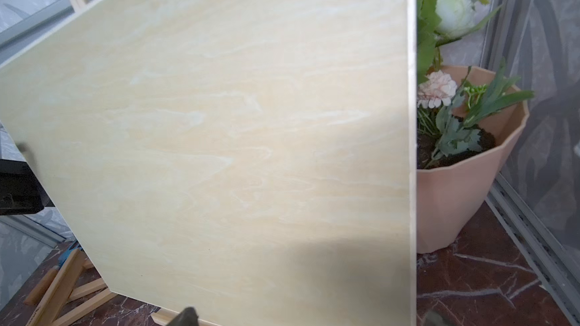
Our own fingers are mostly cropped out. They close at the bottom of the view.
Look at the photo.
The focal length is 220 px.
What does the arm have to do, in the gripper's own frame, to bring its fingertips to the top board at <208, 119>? 69 millimeters to the left, 60 millimeters up, 92 millimeters forward
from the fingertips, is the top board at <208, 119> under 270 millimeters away yes
